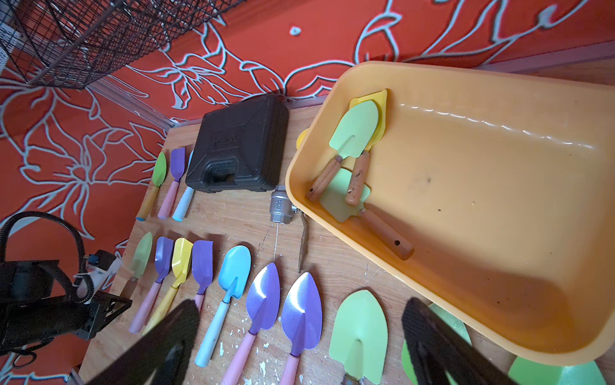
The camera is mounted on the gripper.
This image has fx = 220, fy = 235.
<question>In screen terms, is the black tool case at 235,161 up or down from the wooden handle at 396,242?</question>
<answer>up</answer>
<question>Quick one: is the wooden handle closer to the lens than the black tool case at 235,161, or farther?</question>
<answer>closer</answer>
<question>Would a person carrying the black tool case at 235,161 over to the wooden handle have to move it toward the right or the left side of the photo?</question>
<answer>right</answer>
